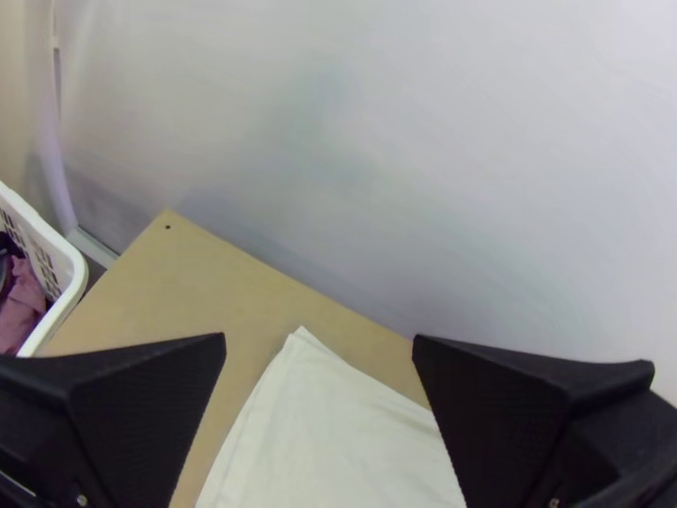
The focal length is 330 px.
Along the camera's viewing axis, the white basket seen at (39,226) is 31 centimeters out.
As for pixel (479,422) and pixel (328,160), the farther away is pixel (328,160).
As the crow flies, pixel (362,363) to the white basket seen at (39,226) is 49 centimeters.
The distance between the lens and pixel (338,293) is 54 centimeters.
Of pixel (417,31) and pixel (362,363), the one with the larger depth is pixel (362,363).
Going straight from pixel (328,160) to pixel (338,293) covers 24 centimeters.
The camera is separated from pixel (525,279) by 41 centimeters.
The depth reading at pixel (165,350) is 7 centimeters.
